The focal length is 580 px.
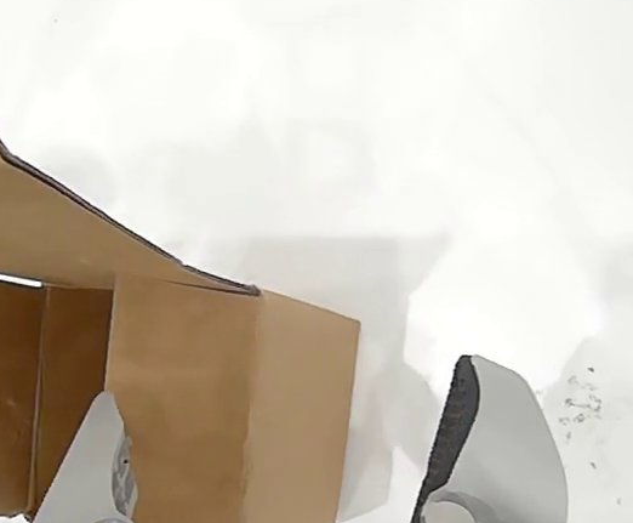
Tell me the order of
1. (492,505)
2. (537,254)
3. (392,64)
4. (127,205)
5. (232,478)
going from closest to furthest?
(492,505), (232,478), (537,254), (392,64), (127,205)

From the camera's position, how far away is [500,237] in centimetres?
20.1

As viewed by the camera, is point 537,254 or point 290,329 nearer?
point 290,329

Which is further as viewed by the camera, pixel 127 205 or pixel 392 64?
pixel 127 205

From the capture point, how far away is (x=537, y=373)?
0.621 ft

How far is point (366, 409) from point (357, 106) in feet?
0.37

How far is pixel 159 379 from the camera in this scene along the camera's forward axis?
0.447 ft

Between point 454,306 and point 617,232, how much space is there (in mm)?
56

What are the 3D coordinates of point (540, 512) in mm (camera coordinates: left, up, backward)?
(-34, -38, -83)

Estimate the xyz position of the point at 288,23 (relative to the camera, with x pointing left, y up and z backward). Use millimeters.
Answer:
(14, 91, -248)

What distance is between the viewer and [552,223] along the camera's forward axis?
195 mm

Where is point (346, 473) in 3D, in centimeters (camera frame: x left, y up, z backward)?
(-0.9, -8.1, -21.2)

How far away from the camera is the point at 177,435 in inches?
5.33

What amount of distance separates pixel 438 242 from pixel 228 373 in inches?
3.95

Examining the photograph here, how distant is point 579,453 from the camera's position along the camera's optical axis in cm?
18.0

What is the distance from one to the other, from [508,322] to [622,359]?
3.7cm

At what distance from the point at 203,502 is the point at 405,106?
155 millimetres

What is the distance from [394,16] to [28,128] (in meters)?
0.20

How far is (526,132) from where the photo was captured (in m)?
0.20

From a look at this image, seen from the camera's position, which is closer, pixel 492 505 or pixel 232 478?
pixel 492 505

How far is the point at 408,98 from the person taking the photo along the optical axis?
0.730ft

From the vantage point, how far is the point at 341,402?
20.1 centimetres

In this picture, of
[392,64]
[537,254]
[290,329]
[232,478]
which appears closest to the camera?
[232,478]
